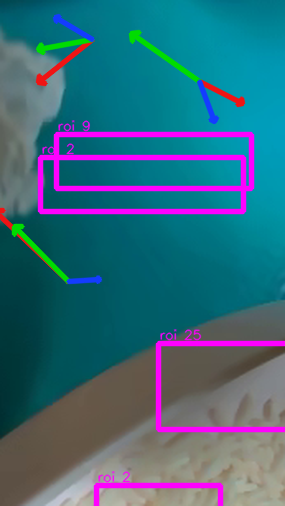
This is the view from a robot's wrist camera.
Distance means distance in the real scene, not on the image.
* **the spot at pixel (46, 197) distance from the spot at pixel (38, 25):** 6.4 centimetres
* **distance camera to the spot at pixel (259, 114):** 26.0 centimetres
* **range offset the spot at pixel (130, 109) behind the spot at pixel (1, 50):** 5.5 centimetres
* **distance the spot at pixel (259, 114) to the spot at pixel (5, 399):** 17.8 centimetres
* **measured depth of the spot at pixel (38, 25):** 21.1 centimetres
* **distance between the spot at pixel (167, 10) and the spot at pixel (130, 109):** 4.3 centimetres
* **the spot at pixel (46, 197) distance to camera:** 22.6 centimetres
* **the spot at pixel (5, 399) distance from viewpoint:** 23.7 centimetres
